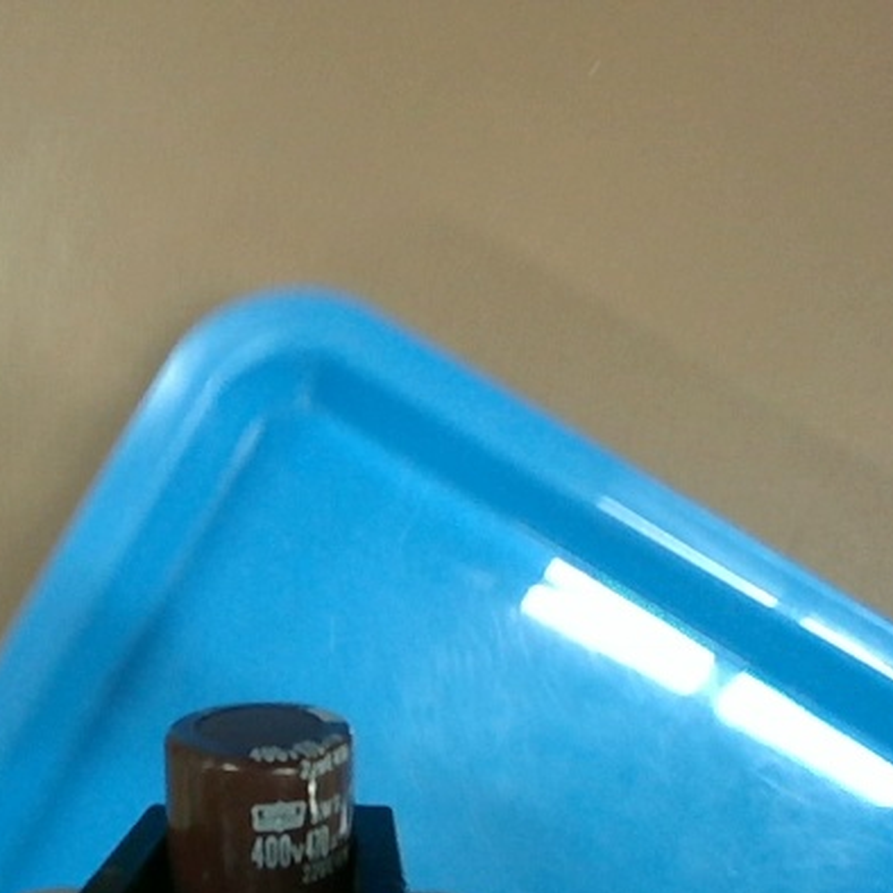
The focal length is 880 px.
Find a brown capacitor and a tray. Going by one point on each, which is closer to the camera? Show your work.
Brown capacitor: at (259, 869), depth ≈ 12.4 cm
Tray: at (84, 592), depth ≈ 21.5 cm
Depths: 12.4 < 21.5
Closer to the camera: brown capacitor
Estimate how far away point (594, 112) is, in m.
0.244
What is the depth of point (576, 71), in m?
0.244
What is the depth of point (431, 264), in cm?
24.5
